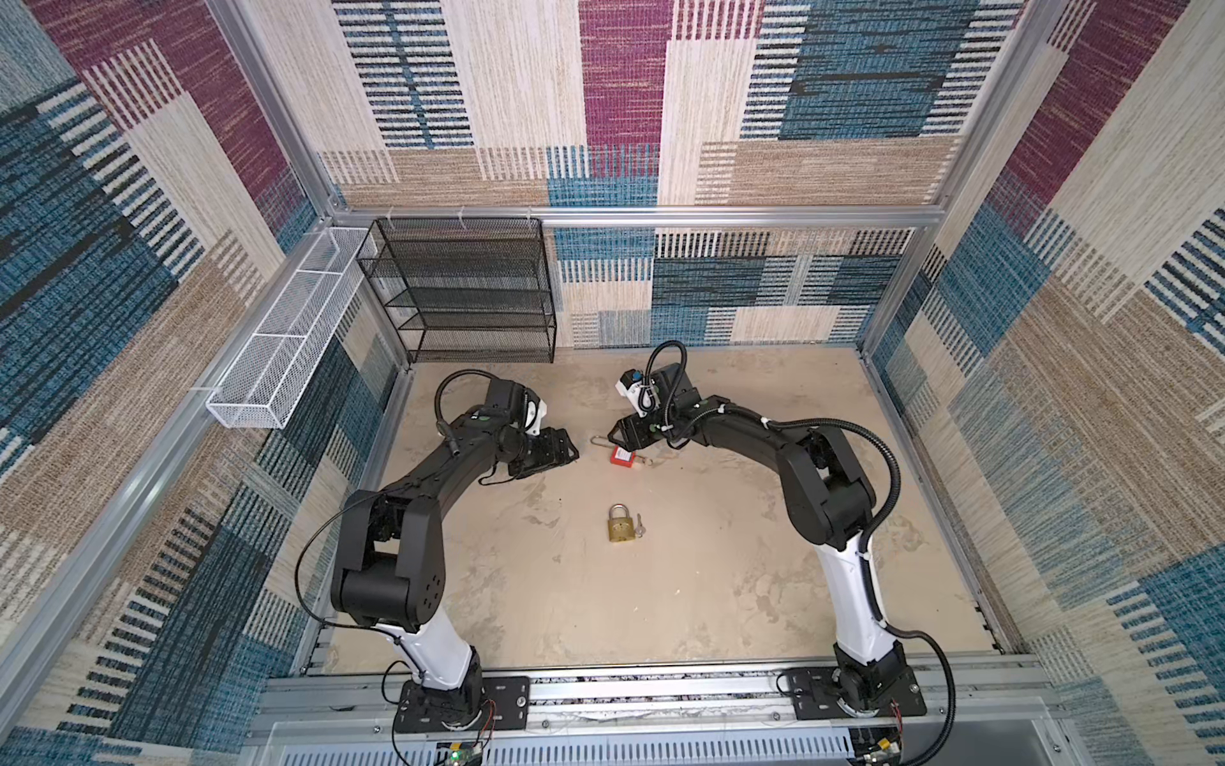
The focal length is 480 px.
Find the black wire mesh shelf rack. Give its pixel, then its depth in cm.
(455, 289), 112.7 cm
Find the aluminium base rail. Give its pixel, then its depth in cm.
(730, 714), 73.2 cm
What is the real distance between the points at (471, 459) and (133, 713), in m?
0.469
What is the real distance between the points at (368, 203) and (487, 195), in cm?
23.6
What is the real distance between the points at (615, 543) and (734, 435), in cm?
34.5
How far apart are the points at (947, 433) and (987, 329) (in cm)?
23.3
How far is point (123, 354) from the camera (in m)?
0.555
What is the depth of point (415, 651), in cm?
54.1
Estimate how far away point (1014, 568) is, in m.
0.829
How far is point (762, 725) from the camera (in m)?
0.724
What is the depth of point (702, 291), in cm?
115.5
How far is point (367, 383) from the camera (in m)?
1.103
